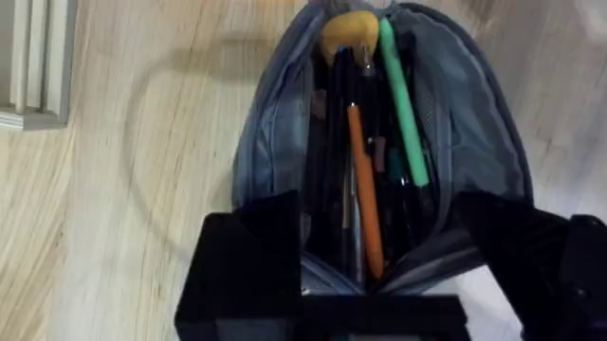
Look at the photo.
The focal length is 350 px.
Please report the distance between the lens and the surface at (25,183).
26.0 cm
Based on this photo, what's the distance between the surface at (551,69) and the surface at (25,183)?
40.0 cm
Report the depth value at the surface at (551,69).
25.2 cm
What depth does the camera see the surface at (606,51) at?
25.1 cm
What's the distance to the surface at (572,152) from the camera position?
26.3 cm
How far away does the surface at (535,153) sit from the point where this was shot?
26.3 cm
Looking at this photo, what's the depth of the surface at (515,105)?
25.6 cm
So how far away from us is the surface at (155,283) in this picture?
27.6 cm
